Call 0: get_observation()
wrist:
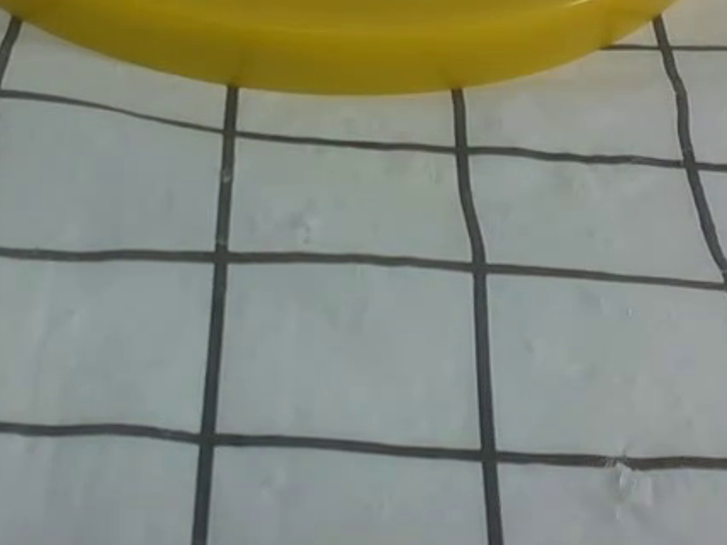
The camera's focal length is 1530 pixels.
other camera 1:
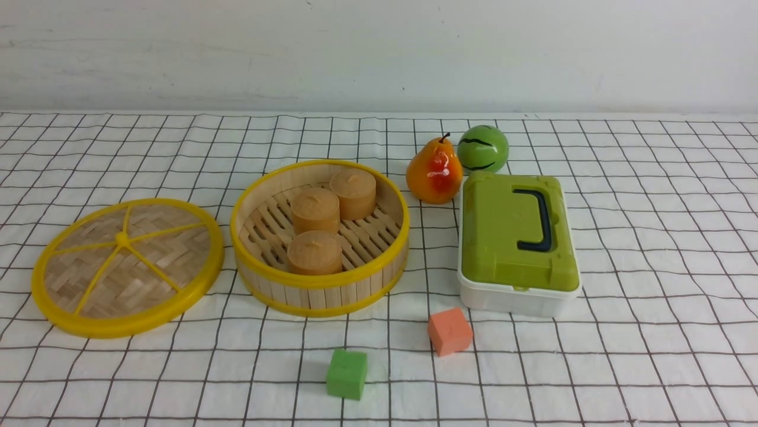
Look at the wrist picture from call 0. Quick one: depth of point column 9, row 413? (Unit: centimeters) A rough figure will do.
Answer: 25
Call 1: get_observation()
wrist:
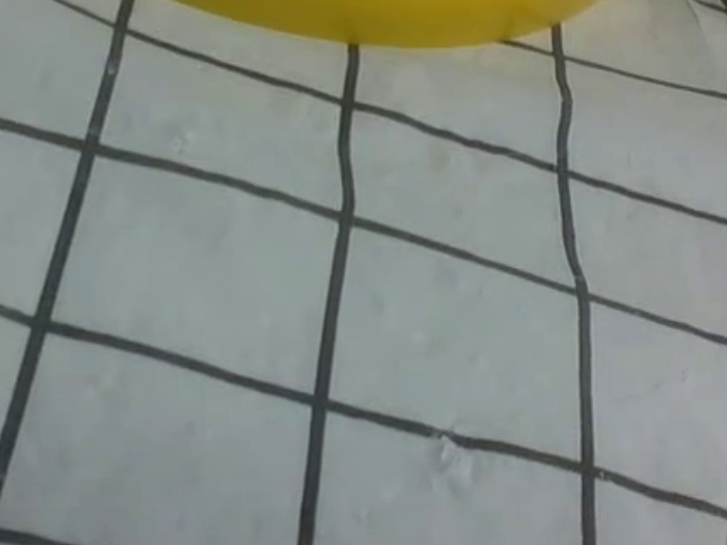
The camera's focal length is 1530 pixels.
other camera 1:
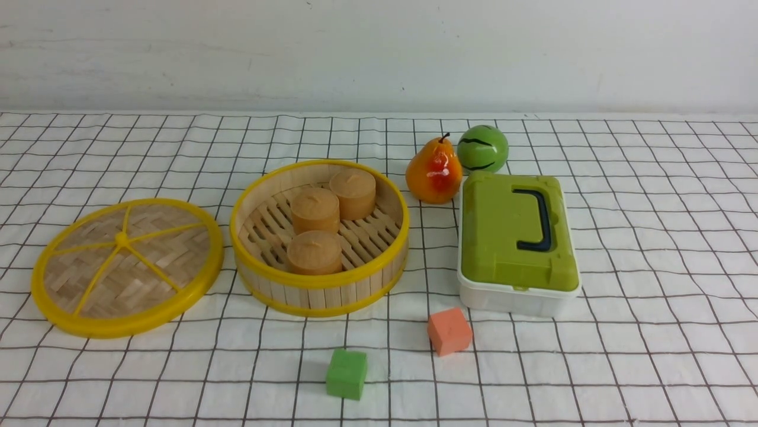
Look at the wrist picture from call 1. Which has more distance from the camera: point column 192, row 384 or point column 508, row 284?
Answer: point column 508, row 284
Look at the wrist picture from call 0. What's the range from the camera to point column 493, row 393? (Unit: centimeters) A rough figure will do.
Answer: 26
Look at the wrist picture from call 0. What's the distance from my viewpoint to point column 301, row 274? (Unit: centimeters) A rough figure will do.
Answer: 28
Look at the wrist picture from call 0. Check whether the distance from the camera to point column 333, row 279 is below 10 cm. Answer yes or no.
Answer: no
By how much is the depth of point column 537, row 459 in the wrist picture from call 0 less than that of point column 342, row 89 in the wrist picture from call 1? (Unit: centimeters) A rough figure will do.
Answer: 5
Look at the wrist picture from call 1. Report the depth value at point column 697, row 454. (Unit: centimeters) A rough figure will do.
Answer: 27
